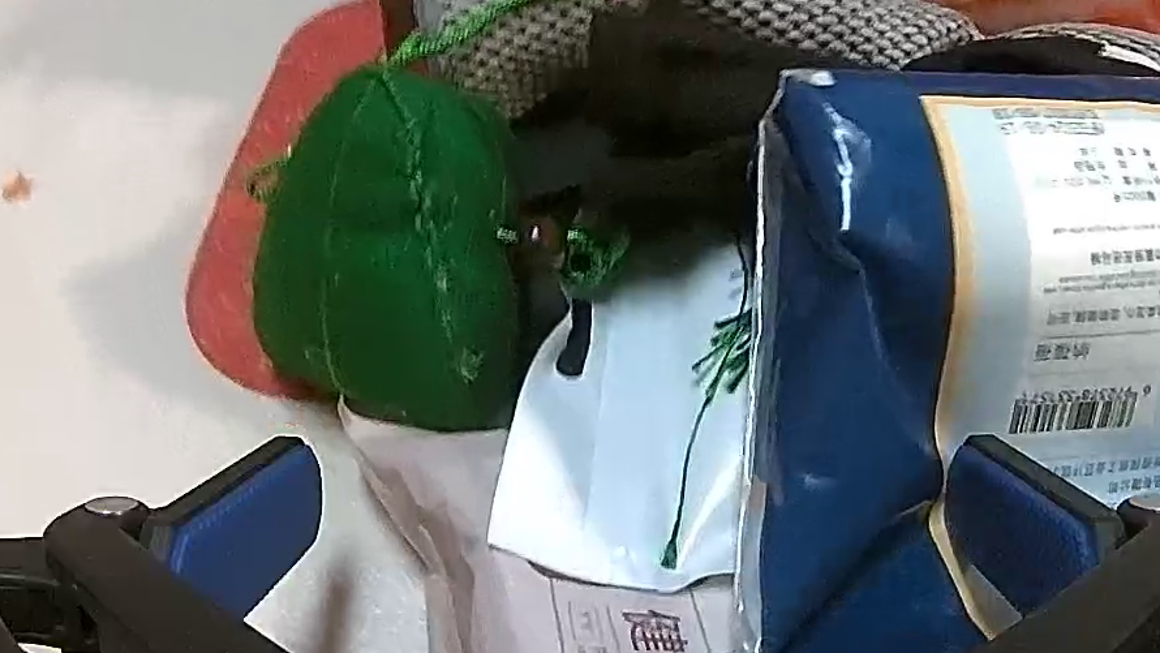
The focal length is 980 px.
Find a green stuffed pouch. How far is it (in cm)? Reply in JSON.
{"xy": [386, 300], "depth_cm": 17.2}
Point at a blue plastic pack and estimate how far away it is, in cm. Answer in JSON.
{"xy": [885, 300], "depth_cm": 13.9}
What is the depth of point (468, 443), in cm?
17.9
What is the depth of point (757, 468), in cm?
14.2
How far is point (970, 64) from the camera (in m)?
0.216
